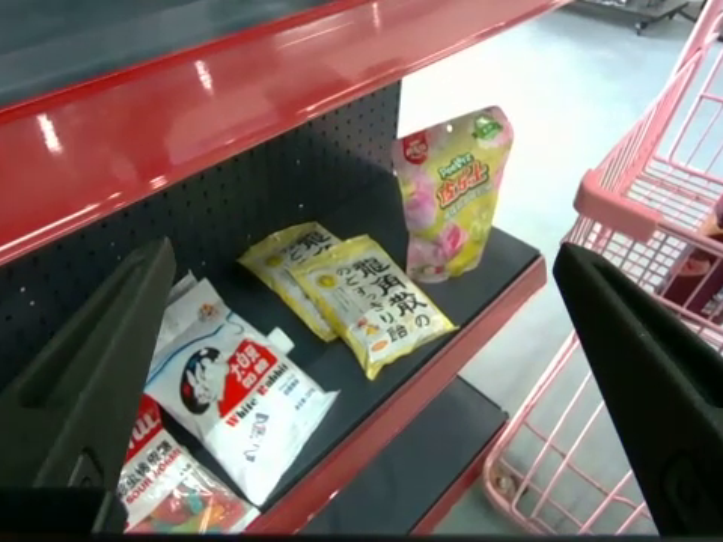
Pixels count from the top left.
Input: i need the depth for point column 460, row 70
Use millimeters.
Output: 2442 mm
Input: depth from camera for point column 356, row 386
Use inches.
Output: 21.7 in
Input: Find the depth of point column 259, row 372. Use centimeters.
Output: 51.3 cm
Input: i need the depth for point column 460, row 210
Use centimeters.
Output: 62.7 cm
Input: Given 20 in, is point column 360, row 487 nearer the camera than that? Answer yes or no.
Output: no
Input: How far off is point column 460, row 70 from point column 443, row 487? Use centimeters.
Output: 211.3 cm
